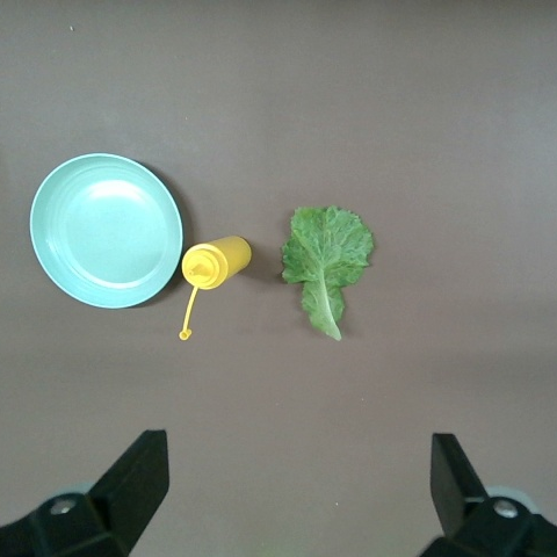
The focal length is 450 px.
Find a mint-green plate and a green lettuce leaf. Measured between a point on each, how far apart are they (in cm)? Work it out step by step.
Mint-green plate: pixel (107, 230), depth ≈ 59.1 cm
Green lettuce leaf: pixel (327, 262), depth ≈ 57.6 cm
Gap across the image ≈ 29.5 cm
Depth gap = 59.1 - 57.6 = 1.5 cm
Distance = √(gap across the image² + depth gap²) = √(29.5² + 1.5²) = 29.5 cm
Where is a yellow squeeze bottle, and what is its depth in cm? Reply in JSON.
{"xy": [216, 262], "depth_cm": 45.1}
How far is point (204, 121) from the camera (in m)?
0.570
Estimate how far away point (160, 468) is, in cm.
14.5
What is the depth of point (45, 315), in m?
0.622
